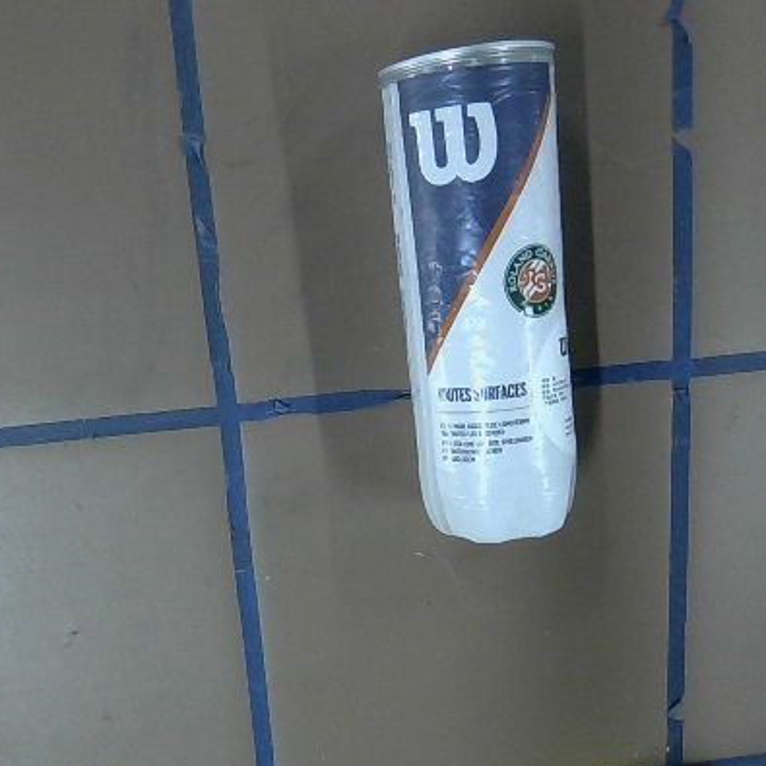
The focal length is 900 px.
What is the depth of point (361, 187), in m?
0.44
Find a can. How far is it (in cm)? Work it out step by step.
Location: (470, 111)
Edge pixels: (466, 47), (493, 541)
Size in pixels = √((493 − 466)² + (541 − 47)²) = 495 px
Actual size ≈ 21.2 cm
Distance = focal length × actual size / size in pixels = 900 × 21.2 / 495 = 38.5 cm
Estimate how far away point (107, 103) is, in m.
0.42
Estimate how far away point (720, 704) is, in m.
0.52
